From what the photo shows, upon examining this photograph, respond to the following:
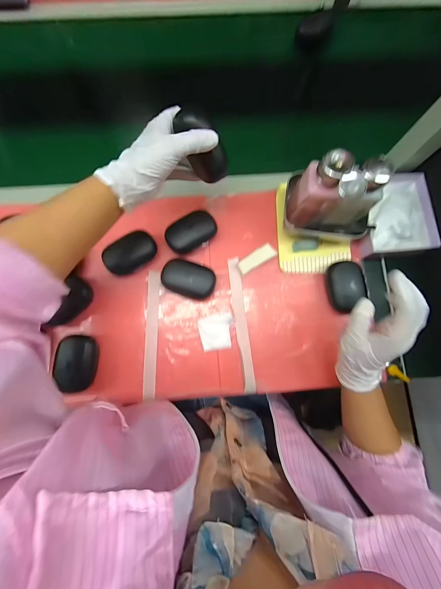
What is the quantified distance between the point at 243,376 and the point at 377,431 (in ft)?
0.629

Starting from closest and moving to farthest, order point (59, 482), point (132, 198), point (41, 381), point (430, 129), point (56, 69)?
point (59, 482) → point (41, 381) → point (132, 198) → point (430, 129) → point (56, 69)

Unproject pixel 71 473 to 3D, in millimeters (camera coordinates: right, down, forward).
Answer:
(-86, 104, 130)

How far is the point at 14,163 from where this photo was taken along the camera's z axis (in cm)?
101.8

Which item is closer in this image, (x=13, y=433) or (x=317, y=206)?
(x=13, y=433)

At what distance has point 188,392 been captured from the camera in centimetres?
35.5

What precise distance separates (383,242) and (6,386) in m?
0.504

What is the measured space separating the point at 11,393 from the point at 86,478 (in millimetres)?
77

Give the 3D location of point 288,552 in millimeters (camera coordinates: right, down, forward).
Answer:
(44, 166, 144)

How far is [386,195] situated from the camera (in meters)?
0.382

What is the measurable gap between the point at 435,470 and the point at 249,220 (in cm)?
106.0

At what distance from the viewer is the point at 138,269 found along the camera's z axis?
14.75 inches

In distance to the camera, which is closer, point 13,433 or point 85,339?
point 13,433

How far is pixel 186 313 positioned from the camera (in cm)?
37.4

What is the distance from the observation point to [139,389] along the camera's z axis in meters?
0.357

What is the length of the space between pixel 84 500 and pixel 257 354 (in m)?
0.280

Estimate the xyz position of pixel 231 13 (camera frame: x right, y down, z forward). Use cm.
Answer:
(3.0, -78.1, 62.2)

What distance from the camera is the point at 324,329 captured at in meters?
0.361

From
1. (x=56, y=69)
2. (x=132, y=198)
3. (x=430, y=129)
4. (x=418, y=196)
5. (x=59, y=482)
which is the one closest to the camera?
(x=59, y=482)

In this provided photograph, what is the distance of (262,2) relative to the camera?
0.584m

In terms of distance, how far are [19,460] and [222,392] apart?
0.262m

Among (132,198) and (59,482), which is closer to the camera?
(59,482)

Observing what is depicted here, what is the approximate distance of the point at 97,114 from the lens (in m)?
1.062
